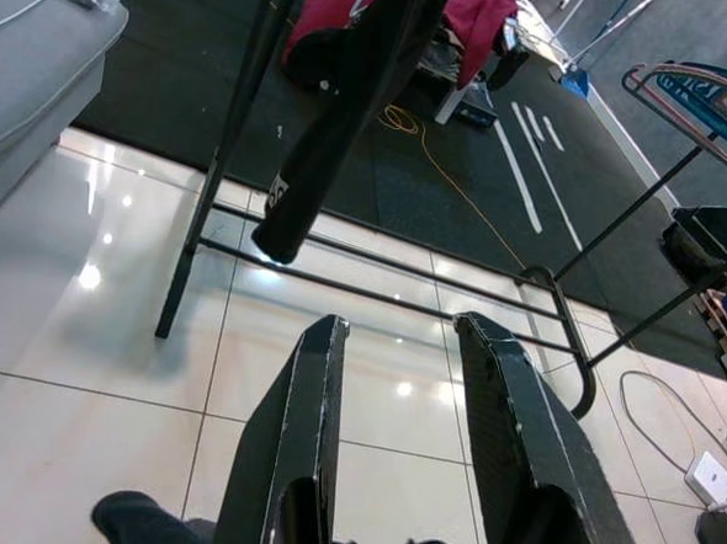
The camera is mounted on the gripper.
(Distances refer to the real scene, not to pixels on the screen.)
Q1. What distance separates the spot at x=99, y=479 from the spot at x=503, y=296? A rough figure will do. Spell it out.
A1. one hundred nine centimetres

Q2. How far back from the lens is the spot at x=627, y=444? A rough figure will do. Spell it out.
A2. one hundred thirty-three centimetres

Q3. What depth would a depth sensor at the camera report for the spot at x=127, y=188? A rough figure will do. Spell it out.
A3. one hundred seven centimetres

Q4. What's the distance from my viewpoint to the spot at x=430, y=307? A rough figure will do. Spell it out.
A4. one hundred twenty-eight centimetres

